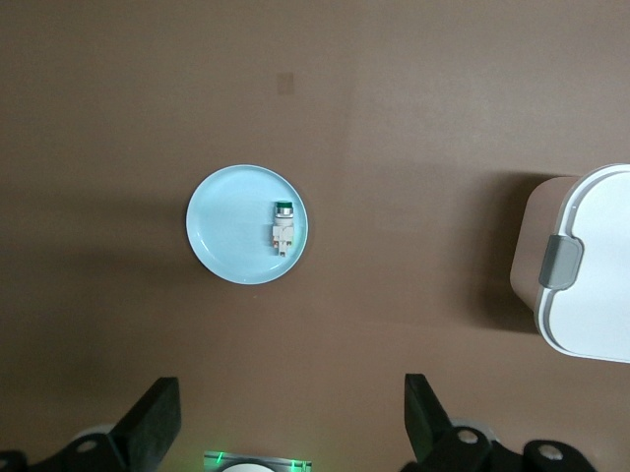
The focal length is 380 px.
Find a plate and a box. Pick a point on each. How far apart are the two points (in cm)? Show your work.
Plate: at (226, 236), depth ≈ 59.6 cm
Box: at (592, 265), depth ≈ 44.3 cm
Gap across the image ≈ 46.5 cm
Depth gap = 59.6 - 44.3 = 15.3 cm
Straight-line distance = √(gap across the image² + depth gap²) = √(46.5² + 15.3²) = 49.0 cm
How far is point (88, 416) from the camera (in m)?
0.680
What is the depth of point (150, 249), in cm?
60.7
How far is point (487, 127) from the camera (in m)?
0.558
